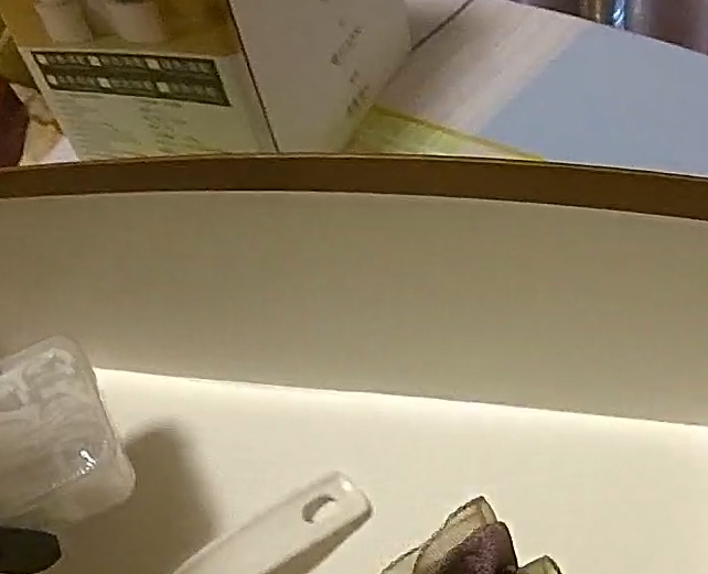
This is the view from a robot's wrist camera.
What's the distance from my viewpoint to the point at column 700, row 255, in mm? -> 201
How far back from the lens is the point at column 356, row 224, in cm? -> 22.8
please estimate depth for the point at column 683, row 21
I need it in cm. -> 128.2
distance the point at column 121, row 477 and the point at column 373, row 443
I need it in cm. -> 9.0
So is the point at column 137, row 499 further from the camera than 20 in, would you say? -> No.
